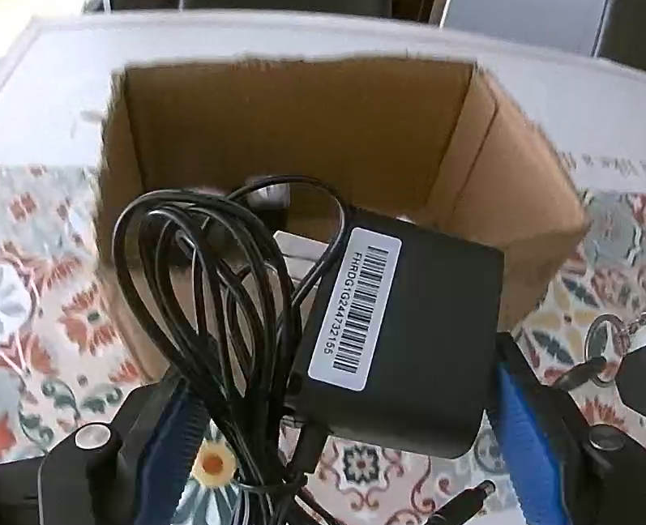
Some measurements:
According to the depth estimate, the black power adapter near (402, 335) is 10.8 cm from the camera.
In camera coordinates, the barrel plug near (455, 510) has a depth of 12.7 cm.
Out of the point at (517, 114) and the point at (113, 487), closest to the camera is the point at (113, 487).
